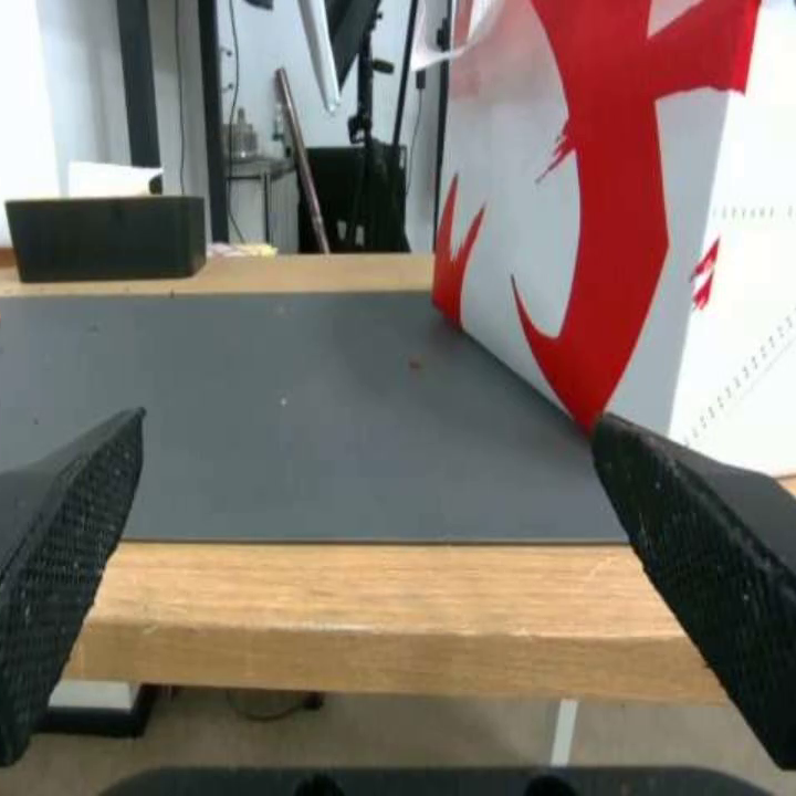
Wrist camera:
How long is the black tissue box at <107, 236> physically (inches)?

Approximately 9.3in.

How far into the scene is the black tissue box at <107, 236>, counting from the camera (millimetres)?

Roughly 665mm.

